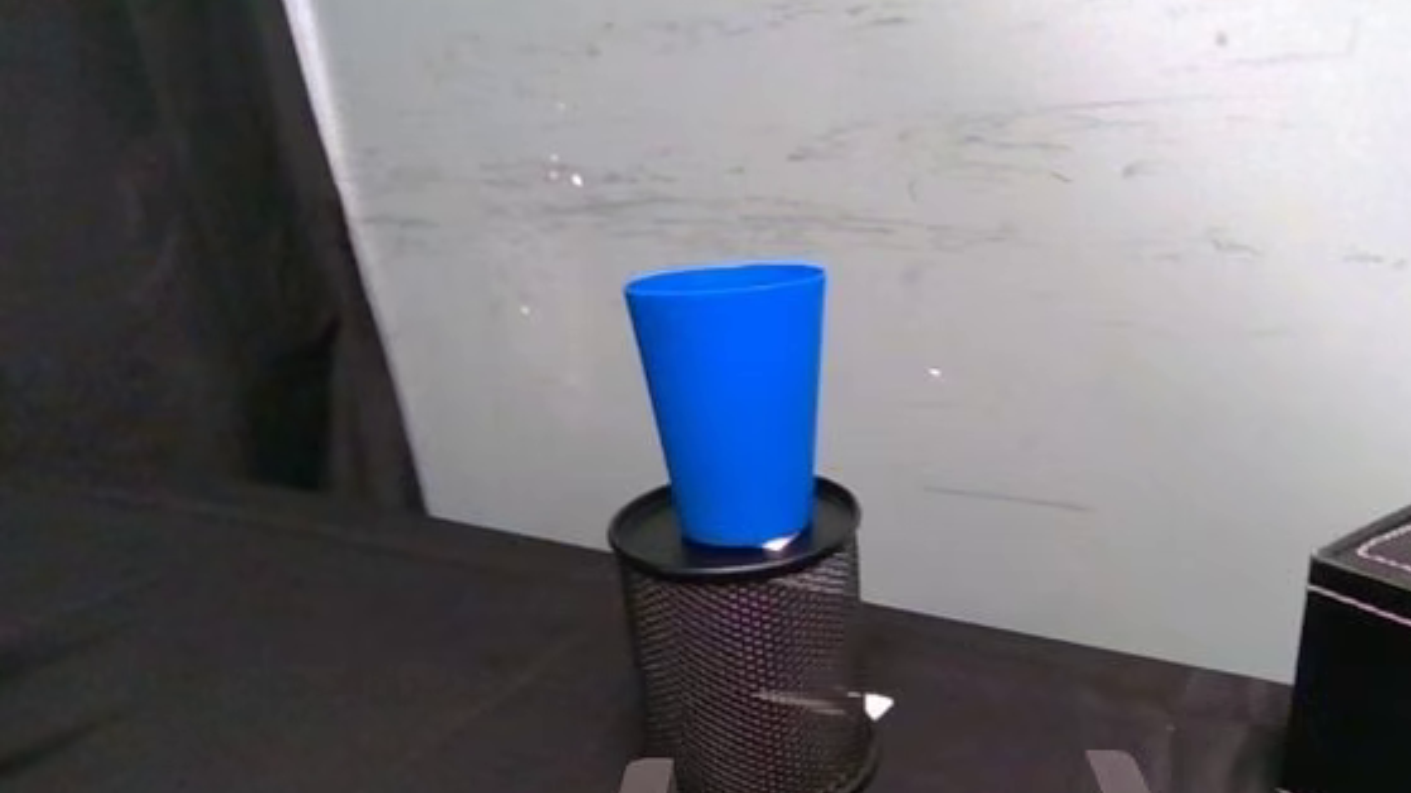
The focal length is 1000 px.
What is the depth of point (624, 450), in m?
0.91
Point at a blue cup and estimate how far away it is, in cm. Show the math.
Location: (735, 400)
Endpoints: (652, 406), (819, 406)
Size in the image = 819 - 652 = 167 px
True size ≈ 5.2 cm
Depth = focal length · true size / size in the image = 1000 · 5.2 / 167 = 31.1 cm
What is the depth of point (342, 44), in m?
0.93
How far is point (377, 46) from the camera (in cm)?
90.4
